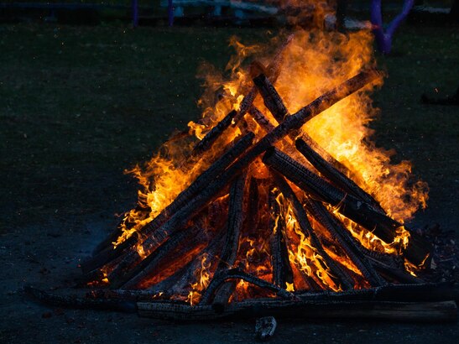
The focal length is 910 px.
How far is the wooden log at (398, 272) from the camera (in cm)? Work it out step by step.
Endpoints: (369, 259), (421, 282)
Actual size ≈ 38.6 cm
Apparent size = √((421 - 369)² + (282 - 259)²) = 57 px
Depth = focal length × actual size / apparent size = 910 × 38.6 / 57 = 616.2 cm
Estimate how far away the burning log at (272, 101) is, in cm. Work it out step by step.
Endpoints: (257, 75), (283, 120)
Actual size ≈ 37.0 cm
Apparent size = √((283 - 257)² + (120 - 75)²) = 52 px
Depth = focal length × actual size / apparent size = 910 × 37.0 / 52 = 647.5 cm
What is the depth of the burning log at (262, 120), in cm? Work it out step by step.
Endpoints: (250, 108), (271, 130)
Actual size ≈ 22.1 cm
Apparent size = √((271 - 250)² + (130 - 108)²) = 30 px
Depth = focal length × actual size / apparent size = 910 × 22.1 / 30 = 670.4 cm
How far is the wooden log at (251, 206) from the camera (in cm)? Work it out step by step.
Endpoints: (255, 178), (249, 234)
Actual size ≈ 39.8 cm
Apparent size = √((255 - 249)² + (234 - 178)²) = 56 px
Depth = focal length × actual size / apparent size = 910 × 39.8 / 56 = 646.8 cm
